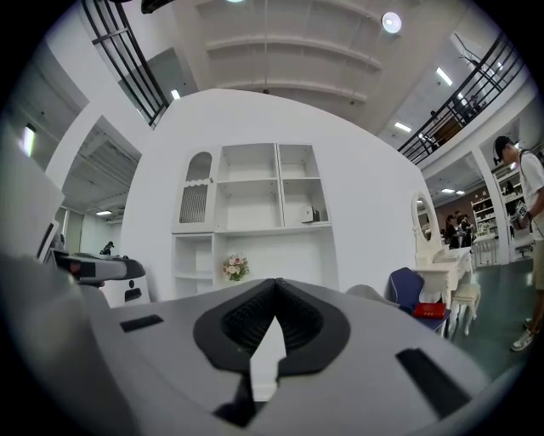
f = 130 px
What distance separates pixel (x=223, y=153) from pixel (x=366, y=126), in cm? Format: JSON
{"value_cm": 611.9}

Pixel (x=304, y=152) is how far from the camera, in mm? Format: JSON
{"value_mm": 960}

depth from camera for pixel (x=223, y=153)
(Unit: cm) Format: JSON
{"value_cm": 89.3}

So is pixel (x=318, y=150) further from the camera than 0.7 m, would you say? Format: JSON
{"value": true}

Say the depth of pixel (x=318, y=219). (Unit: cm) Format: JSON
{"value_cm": 78.4}

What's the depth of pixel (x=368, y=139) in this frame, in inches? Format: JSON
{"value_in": 52.3}

